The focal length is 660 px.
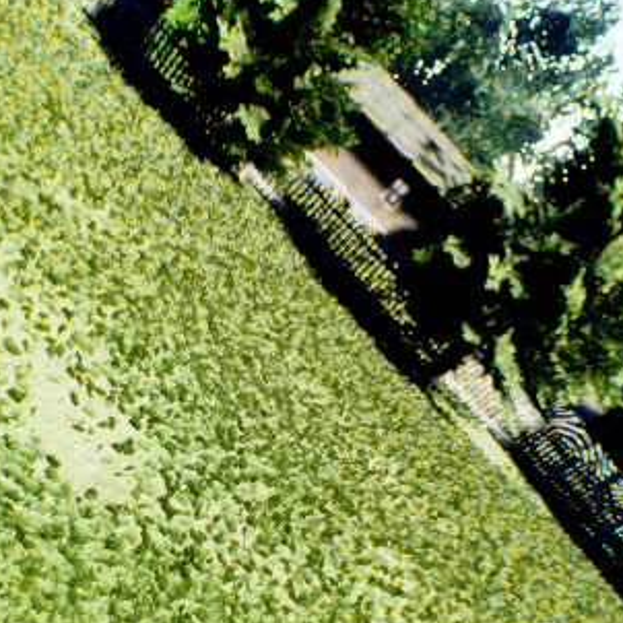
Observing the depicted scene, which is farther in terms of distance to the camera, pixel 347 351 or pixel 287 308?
pixel 347 351

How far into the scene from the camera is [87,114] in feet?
34.4

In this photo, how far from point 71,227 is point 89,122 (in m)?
3.98

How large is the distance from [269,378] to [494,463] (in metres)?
10.5

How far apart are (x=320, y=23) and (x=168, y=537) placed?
42.3ft

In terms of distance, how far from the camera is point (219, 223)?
12296mm

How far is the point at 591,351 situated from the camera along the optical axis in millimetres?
15275

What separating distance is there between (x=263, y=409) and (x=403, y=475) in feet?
10.7

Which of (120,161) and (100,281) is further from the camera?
(120,161)

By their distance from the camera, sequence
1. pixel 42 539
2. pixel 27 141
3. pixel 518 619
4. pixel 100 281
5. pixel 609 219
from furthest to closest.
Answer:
1. pixel 609 219
2. pixel 518 619
3. pixel 27 141
4. pixel 100 281
5. pixel 42 539

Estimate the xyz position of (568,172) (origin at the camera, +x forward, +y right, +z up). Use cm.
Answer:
(1541, 508, 262)

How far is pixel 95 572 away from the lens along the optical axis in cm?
330

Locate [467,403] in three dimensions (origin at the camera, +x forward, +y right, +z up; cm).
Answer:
(2093, 462, -293)

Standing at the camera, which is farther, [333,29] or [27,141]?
[333,29]

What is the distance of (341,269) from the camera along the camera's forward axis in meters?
20.7

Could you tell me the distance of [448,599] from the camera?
737cm

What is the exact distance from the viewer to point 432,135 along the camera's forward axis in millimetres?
43105

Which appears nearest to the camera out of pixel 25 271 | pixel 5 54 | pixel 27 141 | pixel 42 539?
pixel 42 539

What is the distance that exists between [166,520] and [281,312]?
6954mm

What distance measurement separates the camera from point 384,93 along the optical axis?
137 feet

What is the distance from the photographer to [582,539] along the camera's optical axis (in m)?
19.1

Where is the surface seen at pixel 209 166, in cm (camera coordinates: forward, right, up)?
(1596, -244, 321)

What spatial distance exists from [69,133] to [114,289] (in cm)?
360
